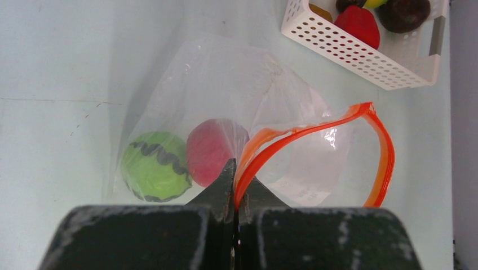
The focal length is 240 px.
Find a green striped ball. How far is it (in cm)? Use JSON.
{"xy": [153, 173], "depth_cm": 27.7}
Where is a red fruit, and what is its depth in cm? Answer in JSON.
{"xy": [356, 25], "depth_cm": 39.4}
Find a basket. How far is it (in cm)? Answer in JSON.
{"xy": [367, 59], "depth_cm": 40.2}
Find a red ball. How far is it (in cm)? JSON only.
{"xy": [212, 151], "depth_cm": 26.5}
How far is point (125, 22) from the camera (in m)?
0.319
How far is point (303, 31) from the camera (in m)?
0.374
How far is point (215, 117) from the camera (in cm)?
34.8
